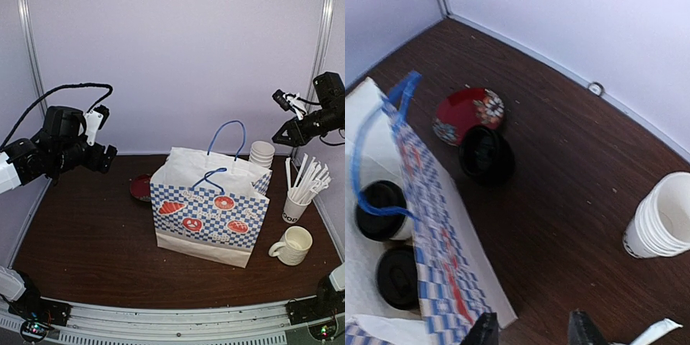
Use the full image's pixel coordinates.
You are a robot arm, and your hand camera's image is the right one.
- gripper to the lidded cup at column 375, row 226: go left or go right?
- Left
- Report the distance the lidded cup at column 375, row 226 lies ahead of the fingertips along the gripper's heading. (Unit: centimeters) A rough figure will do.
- Around 20 cm
